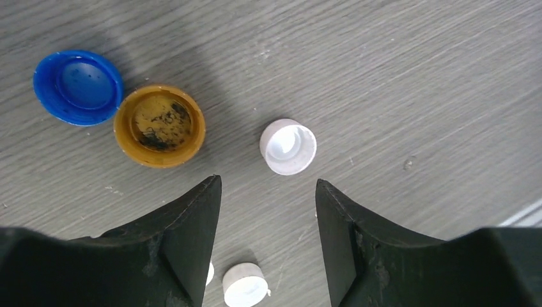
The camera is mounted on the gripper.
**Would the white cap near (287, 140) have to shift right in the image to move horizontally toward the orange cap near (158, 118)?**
no

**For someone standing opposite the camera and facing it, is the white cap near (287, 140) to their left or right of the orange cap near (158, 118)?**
left

